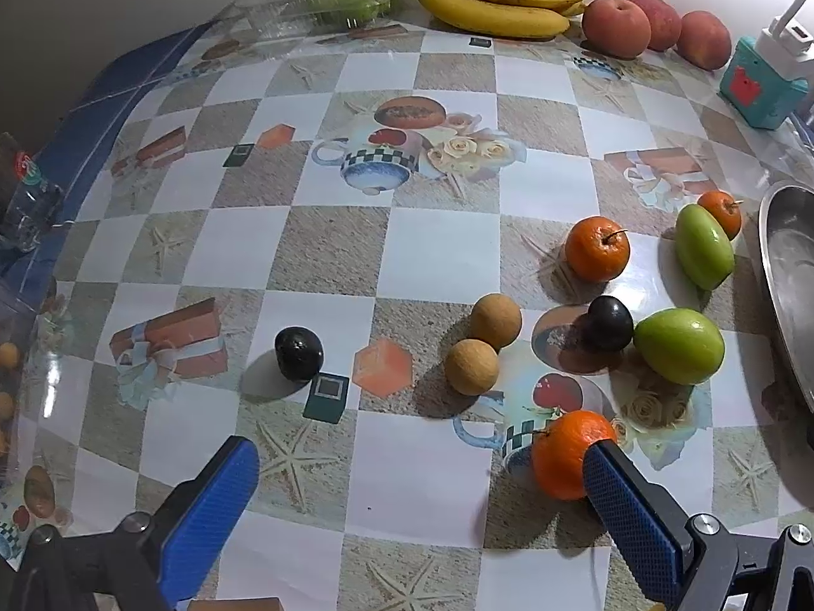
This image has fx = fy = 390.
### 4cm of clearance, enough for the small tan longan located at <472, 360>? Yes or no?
yes

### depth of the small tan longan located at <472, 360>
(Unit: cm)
17

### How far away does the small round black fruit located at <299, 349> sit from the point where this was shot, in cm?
18

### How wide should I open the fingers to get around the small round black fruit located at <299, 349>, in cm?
2

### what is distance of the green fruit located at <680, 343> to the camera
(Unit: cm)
16

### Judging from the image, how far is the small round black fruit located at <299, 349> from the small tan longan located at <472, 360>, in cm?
8

